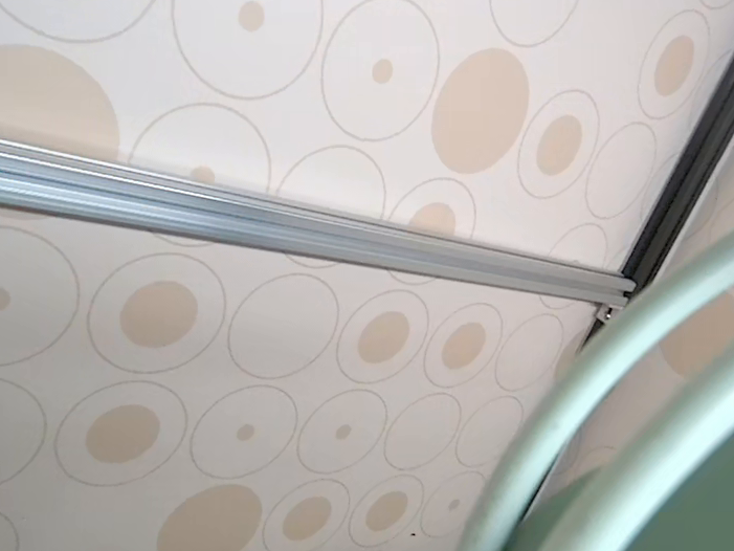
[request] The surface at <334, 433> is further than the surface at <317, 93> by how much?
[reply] About 7.2 inches.
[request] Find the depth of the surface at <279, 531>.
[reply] About 29.9 inches.
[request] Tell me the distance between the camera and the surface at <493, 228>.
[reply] About 27.5 inches.
